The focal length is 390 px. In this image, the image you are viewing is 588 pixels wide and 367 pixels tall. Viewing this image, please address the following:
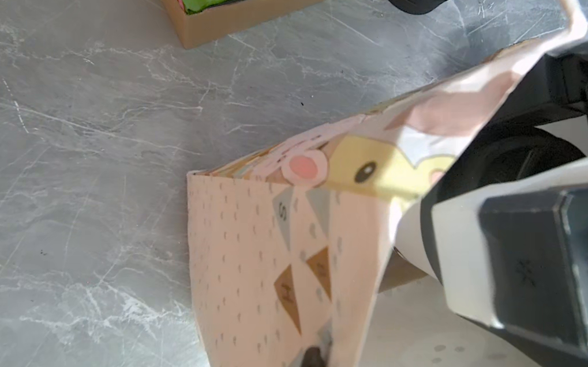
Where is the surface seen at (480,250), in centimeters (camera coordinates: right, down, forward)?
(5.0, 1.7, 10.1)

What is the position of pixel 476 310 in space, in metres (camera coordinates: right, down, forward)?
(0.050, 0.032, 0.105)

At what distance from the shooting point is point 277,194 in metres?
0.109

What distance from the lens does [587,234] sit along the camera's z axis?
0.252 feet

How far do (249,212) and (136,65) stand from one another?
9.08 inches

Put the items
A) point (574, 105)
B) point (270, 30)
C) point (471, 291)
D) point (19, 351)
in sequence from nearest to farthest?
point (471, 291)
point (574, 105)
point (19, 351)
point (270, 30)

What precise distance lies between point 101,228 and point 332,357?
10.55 inches

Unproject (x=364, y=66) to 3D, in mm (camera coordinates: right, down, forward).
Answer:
(70, -108, 367)

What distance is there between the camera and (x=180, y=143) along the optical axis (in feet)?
1.056

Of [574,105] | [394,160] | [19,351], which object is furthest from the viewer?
[19,351]

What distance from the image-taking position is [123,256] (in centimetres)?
30.7

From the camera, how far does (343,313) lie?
7.9cm

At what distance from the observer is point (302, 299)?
98mm

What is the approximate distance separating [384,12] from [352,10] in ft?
0.118

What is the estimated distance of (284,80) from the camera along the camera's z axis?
0.346 metres

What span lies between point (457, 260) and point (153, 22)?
0.305m

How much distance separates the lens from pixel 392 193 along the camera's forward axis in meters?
0.068

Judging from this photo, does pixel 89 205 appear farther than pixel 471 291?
Yes

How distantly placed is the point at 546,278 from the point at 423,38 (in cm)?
35.5

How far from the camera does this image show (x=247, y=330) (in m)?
0.151

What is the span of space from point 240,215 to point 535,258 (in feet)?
0.331

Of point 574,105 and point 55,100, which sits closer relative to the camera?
point 574,105
